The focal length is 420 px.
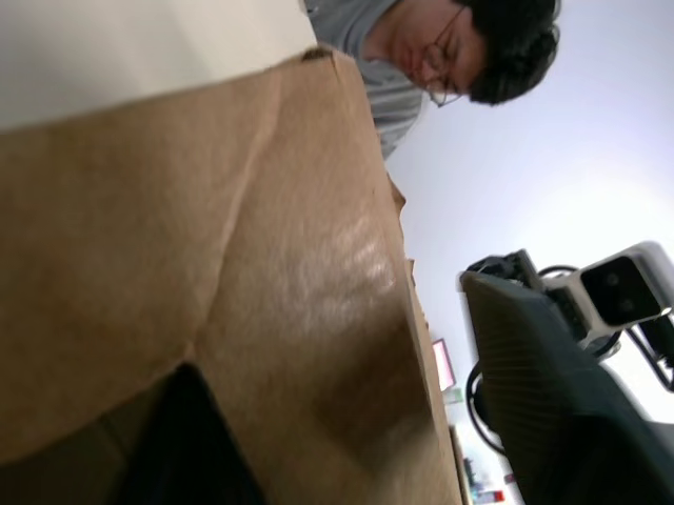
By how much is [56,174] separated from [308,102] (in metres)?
0.043

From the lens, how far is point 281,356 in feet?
0.205

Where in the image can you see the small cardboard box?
[210,263]

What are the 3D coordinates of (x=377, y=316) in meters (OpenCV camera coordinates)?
(0.007, 0.011, 0.071)

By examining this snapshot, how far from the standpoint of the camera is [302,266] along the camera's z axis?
2.53 inches

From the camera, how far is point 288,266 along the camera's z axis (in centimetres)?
6.3

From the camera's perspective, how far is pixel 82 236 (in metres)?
0.060

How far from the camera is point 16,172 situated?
2.80 inches

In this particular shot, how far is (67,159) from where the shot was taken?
0.213 feet

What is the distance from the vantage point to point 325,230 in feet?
0.215

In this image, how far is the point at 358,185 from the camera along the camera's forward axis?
68 millimetres

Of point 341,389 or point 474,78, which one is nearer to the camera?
point 341,389

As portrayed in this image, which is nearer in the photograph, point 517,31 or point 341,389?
point 341,389

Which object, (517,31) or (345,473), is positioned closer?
(345,473)

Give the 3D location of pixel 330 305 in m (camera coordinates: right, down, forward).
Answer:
(-0.001, 0.009, 0.067)

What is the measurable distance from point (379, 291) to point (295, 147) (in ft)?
0.091

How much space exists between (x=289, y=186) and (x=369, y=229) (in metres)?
0.016
